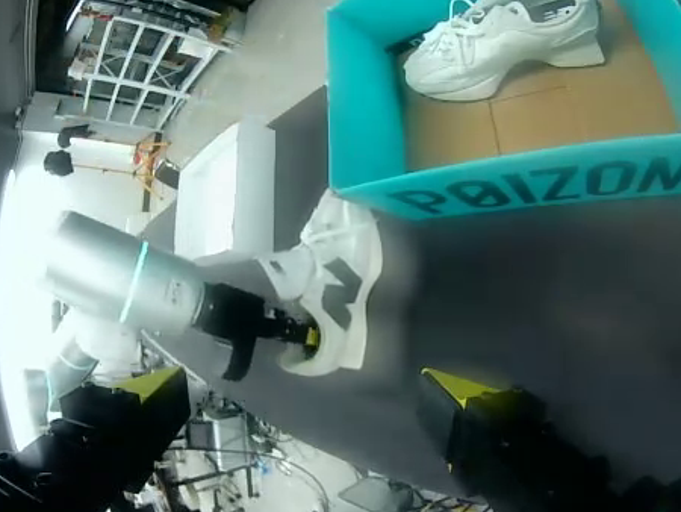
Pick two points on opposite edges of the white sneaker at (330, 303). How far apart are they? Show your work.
Actual span: about 23.6 cm
Opposite edges: (312, 214), (344, 367)
Span in pixels = sqrt((344 - 312)^2 + (367 - 214)^2) = 156 px
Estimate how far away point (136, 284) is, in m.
0.30
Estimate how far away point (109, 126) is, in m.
3.96
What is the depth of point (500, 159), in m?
0.19
